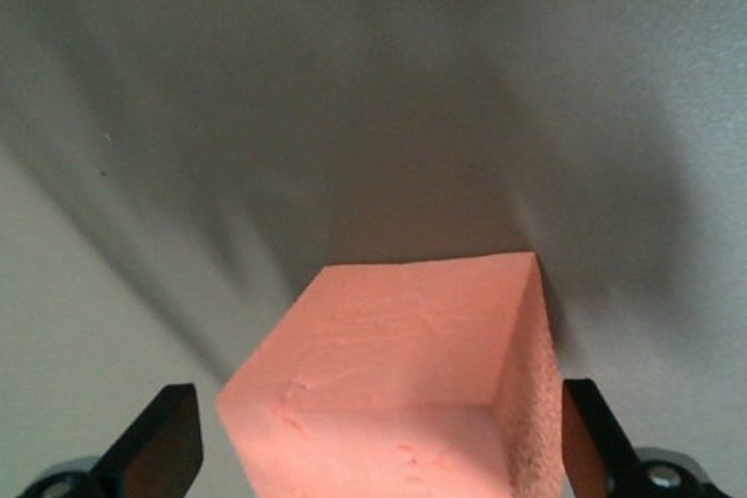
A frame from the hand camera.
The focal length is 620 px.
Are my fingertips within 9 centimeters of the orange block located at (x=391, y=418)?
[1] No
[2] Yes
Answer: 2
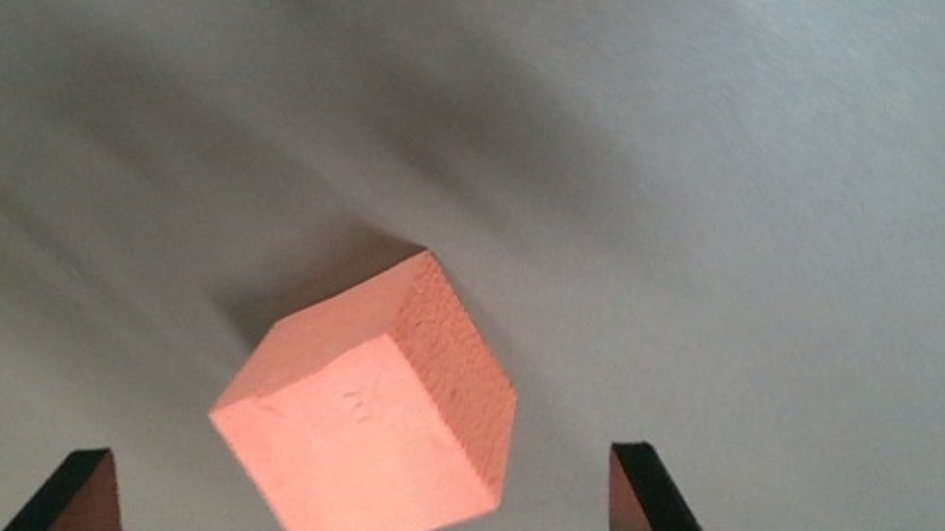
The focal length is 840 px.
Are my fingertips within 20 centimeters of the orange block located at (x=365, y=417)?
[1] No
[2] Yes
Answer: 2
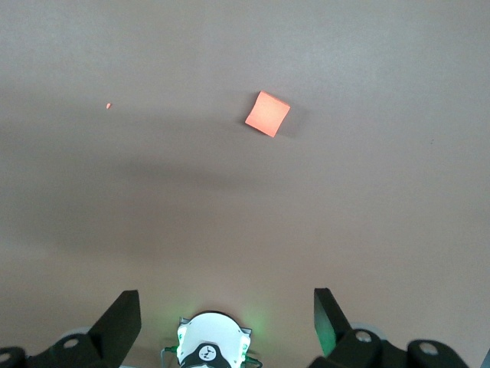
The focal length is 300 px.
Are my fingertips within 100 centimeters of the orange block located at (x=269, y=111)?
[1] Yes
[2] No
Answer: 1
